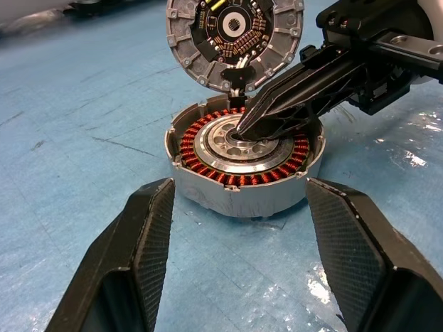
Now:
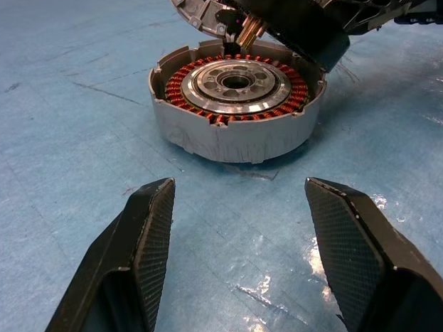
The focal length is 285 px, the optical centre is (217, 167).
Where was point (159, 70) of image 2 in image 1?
[173, 129]
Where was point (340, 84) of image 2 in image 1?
[338, 126]
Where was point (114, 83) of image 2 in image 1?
[129, 136]
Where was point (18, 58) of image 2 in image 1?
[40, 114]
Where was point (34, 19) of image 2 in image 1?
[51, 72]
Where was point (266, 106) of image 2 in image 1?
[272, 164]
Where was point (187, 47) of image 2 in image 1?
[196, 104]
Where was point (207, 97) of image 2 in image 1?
[219, 156]
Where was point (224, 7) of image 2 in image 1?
[228, 66]
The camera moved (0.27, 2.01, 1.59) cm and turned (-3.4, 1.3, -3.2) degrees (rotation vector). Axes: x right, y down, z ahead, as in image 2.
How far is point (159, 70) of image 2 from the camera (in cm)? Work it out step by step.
In image 1: (173, 129)
Lens distortion: small
Corrected for the turn = (173, 129) rotated by (3.4, -1.3, 3.2) degrees = (169, 109)
Shift in y = 109 - 70 = 39 px
Pixels from centre = 109 - 167 = -58 px
Depth = (focal length · move down - pixels from centre · move ahead) / shift = (285 · 2.01 - (-58) · 1.59) / 39 = (572.85 - (-92.22)) / 39 = 665.07 / 39 = 17.1 cm
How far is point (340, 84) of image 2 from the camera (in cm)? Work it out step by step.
In image 1: (338, 126)
Lens distortion: small
Corrected for the turn = (338, 126) rotated by (3.4, -1.3, 3.2) degrees = (334, 116)
Shift in y = 116 - 84 = 32 px
Pixels from centre = 116 - 167 = -51 px
Depth = (focal length · move down - pixels from centre · move ahead) / shift = (285 · 2.01 - (-51) · 1.59) / 32 = (572.85 - (-81.09)) / 32 = 653.94 / 32 = 20.4 cm
